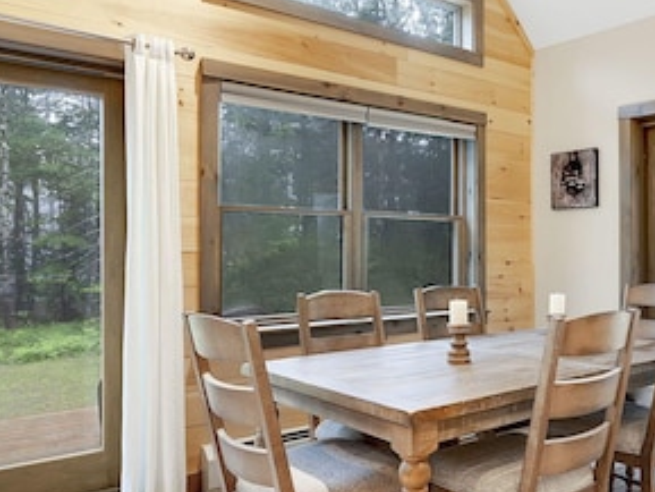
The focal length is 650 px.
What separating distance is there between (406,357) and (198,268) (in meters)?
1.31

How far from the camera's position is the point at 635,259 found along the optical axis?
4.04 meters

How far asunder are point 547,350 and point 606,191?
114 inches

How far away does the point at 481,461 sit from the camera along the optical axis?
2068mm

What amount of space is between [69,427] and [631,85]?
376 cm

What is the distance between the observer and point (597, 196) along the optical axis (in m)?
4.27

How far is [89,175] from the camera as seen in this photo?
341cm

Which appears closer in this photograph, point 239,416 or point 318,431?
point 239,416

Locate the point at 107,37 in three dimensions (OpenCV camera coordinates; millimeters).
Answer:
(-910, -913, 3220)

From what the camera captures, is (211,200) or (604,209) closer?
(211,200)

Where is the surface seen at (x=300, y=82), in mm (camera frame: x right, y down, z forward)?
(-106, -883, 3717)

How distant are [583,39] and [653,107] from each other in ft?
2.65

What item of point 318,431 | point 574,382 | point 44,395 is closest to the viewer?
point 574,382

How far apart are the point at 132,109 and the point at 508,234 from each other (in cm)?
263

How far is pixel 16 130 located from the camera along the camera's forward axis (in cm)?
327

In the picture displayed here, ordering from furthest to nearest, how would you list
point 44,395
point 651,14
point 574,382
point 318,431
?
point 651,14 > point 44,395 > point 318,431 > point 574,382

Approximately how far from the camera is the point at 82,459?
3350 millimetres

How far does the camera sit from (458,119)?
4.33 metres

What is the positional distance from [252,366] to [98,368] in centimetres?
185

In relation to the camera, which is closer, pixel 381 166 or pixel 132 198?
pixel 132 198

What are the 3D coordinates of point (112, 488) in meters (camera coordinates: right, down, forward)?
(-0.96, 1.15, 3.39)

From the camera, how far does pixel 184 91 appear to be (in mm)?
3426

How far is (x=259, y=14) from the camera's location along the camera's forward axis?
12.0 ft
